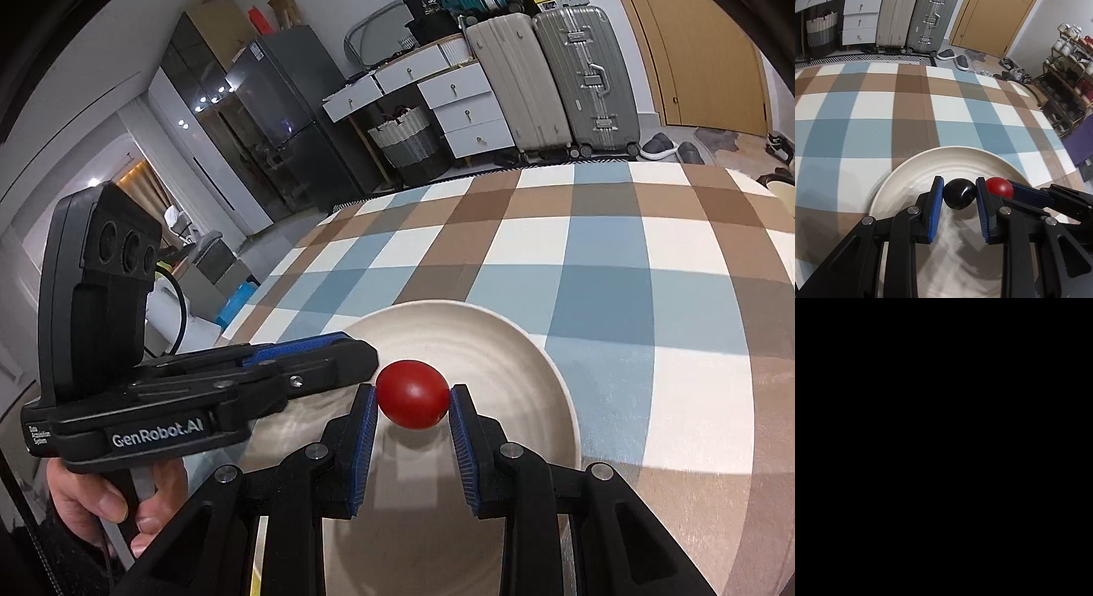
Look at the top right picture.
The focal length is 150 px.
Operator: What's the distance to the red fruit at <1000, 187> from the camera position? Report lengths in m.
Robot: 0.133 m
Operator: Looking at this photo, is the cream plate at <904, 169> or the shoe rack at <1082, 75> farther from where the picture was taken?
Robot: the shoe rack
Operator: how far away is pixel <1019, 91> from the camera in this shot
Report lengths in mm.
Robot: 396 mm
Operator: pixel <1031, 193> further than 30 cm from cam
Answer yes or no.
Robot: no
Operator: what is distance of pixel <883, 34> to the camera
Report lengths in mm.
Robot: 1032 mm
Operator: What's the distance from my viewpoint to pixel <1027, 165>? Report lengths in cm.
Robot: 22.9 cm
